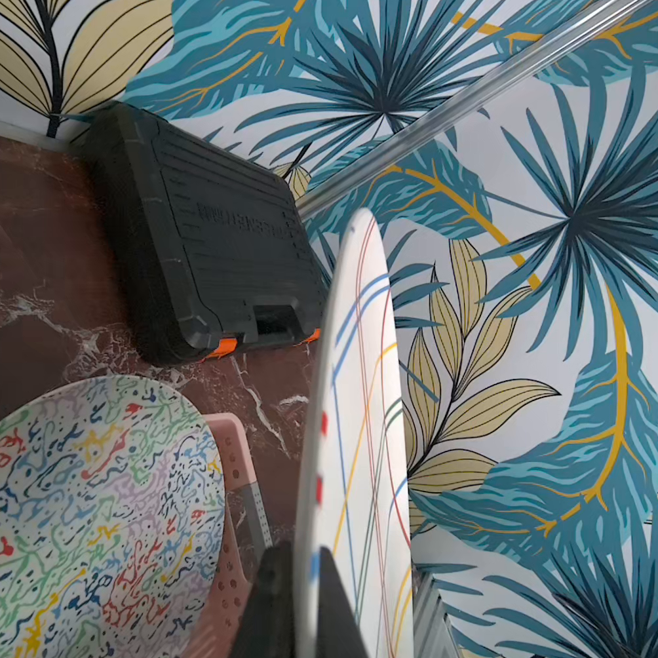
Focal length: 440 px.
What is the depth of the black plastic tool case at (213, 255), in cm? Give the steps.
Real size ~ 27.1 cm
Opposite edges: (177, 128), (240, 350)
Size in the image = sqrt((240 - 177)**2 + (350 - 128)**2) = 231 px
Depth = focal length * real size / size in the image = 440 * 27.1 / 231 = 51.6 cm
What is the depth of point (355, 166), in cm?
88.3
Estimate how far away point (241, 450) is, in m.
0.428
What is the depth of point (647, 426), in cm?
67.4
